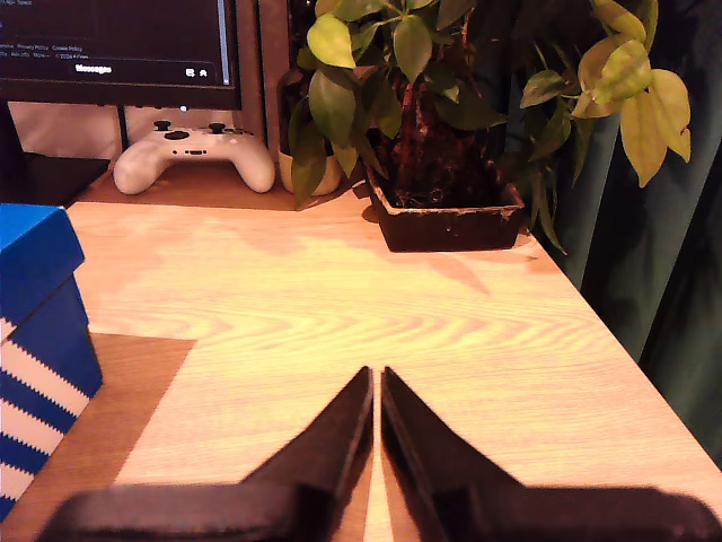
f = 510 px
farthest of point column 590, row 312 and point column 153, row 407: point column 590, row 312
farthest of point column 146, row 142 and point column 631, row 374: point column 146, row 142
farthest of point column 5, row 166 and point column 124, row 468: point column 5, row 166
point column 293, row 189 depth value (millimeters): 503
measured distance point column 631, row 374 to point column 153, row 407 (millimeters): 295
